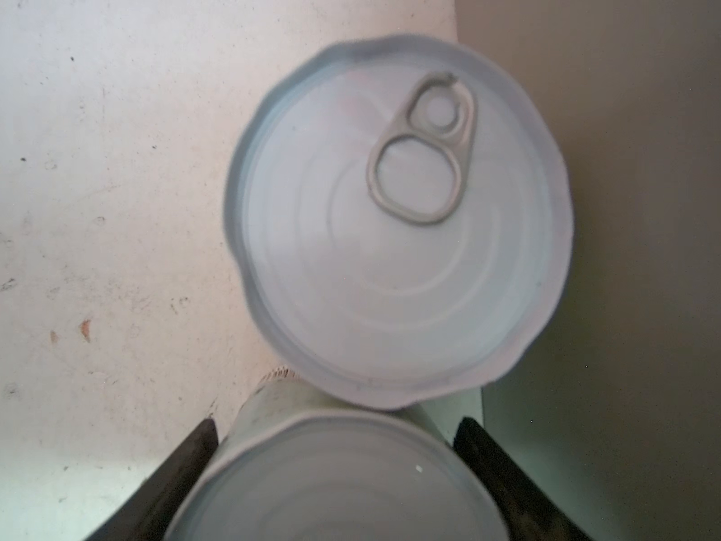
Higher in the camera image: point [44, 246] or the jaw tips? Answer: point [44, 246]
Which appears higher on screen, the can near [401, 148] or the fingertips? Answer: the can near [401, 148]
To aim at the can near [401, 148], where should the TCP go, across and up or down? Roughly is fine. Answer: right 2 cm; up 8 cm
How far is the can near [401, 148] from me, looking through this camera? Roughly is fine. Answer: 7 cm
